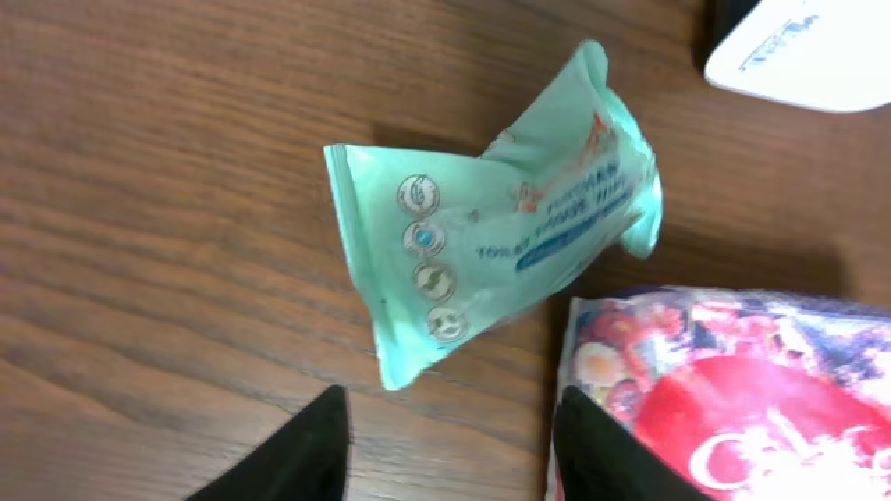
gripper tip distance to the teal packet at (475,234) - 6.3 centimetres.
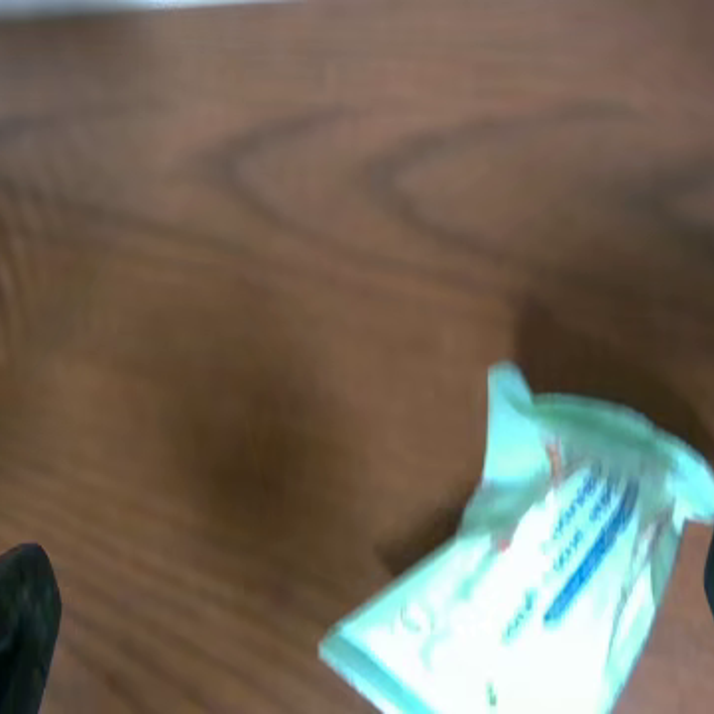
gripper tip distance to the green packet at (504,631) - 10.5 centimetres.
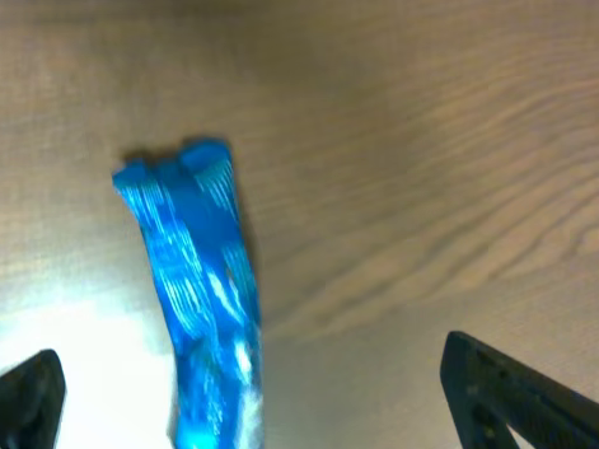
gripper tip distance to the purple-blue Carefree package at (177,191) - 12.0 centimetres.
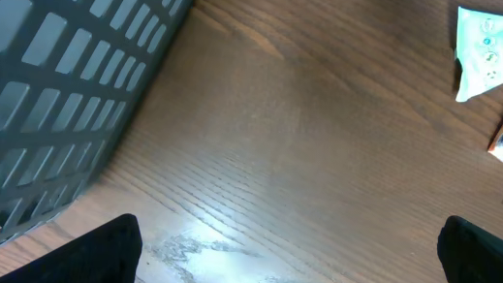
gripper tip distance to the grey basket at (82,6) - 15.7 centimetres.
